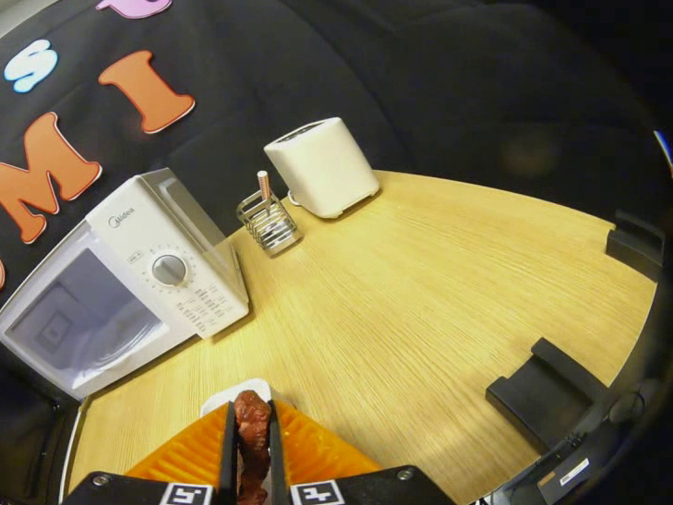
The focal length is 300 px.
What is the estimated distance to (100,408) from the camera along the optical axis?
319mm

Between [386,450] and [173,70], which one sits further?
[173,70]

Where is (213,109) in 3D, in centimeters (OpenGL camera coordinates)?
(-27.8, 42.4, -62.2)

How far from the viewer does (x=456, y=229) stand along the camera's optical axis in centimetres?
33.0

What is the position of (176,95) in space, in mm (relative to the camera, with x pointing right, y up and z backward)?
(-360, 469, -567)

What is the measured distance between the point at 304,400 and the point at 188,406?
16.0cm

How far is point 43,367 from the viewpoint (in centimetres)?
27.6

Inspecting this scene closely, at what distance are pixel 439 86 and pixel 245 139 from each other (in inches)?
20.78

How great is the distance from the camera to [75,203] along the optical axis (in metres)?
0.524

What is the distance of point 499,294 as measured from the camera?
0.231 metres

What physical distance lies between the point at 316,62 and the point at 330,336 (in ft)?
2.642

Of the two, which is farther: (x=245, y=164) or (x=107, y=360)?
(x=245, y=164)

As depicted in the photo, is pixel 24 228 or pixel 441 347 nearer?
pixel 441 347

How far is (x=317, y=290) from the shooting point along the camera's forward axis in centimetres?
36.3

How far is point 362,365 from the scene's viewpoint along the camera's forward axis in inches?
9.47

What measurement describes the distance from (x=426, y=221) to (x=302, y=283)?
0.190 m

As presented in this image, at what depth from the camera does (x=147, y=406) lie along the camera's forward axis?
0.291 meters
